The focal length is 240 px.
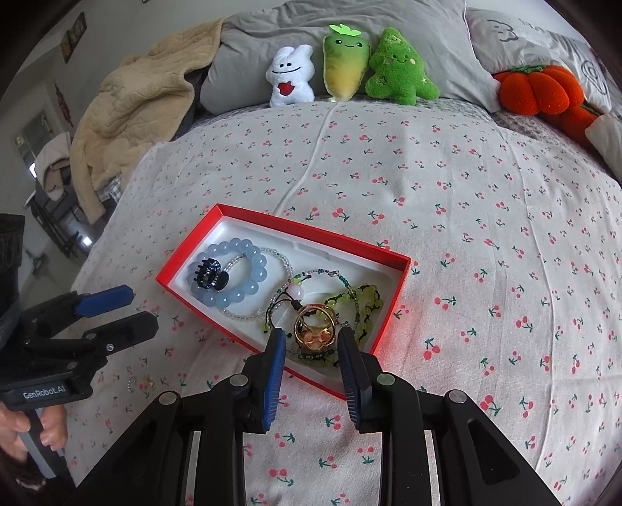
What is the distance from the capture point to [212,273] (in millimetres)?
172

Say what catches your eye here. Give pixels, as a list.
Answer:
- blue bead bracelet (257, 265)
- gold ring (316, 329)
- red jewelry box (202, 255)
- beige blanket (132, 113)

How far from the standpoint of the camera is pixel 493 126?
10.12 inches

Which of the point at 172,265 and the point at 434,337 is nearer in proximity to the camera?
the point at 434,337

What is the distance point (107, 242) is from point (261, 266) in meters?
0.53

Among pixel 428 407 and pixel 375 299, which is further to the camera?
pixel 375 299

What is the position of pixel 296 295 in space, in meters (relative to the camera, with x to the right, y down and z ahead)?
(-0.011, 0.014, 0.159)

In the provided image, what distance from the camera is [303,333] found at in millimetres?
142

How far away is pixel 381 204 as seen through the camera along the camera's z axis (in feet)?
0.76

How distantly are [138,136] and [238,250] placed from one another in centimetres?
85.3

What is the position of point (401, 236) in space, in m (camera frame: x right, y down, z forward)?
(0.079, -0.033, 0.202)

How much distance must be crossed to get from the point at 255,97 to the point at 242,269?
0.64 meters

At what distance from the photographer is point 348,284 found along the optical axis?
154 millimetres

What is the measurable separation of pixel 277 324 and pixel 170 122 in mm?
805

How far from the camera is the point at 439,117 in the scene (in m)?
0.28

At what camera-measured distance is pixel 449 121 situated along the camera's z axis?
0.27 meters

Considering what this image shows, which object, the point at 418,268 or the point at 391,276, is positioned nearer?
the point at 391,276

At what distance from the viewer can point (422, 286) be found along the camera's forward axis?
182 mm
